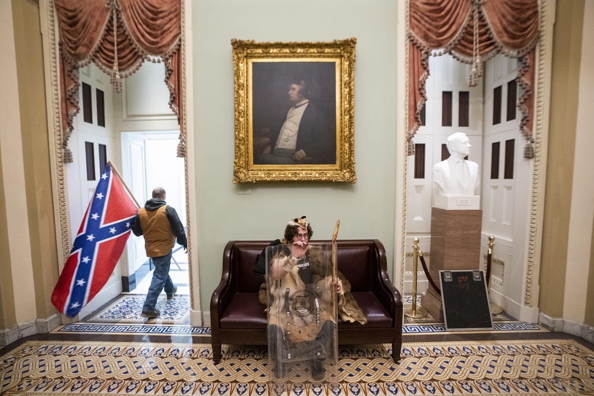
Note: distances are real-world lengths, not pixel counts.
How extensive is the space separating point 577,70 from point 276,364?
13.6 feet

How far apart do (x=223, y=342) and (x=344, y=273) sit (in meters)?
1.37

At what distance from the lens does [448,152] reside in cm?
398

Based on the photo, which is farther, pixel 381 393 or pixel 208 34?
pixel 208 34

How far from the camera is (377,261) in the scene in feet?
9.50

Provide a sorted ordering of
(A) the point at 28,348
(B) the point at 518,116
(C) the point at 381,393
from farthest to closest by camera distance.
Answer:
(B) the point at 518,116 → (A) the point at 28,348 → (C) the point at 381,393

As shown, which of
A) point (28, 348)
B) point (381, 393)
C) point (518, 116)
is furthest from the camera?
point (518, 116)

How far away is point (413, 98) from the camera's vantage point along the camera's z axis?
293cm

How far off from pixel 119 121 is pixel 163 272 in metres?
2.34

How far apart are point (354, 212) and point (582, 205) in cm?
239

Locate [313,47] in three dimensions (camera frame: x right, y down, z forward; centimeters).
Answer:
(18, -164, 291)

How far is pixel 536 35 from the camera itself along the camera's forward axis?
9.55 ft

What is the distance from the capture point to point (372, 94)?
118 inches

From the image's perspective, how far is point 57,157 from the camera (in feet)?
10.0

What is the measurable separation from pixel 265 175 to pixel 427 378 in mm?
2428

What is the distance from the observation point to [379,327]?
95.5 inches

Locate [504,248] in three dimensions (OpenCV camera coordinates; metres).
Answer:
(2.68, 0.65, 3.46)

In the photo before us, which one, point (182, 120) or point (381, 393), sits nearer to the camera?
point (381, 393)

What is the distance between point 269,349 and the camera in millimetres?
2139

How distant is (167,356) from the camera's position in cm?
260

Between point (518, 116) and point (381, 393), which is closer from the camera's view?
point (381, 393)

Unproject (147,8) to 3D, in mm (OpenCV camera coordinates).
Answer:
(-1608, -2046, 2879)

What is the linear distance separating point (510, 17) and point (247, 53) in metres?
2.84
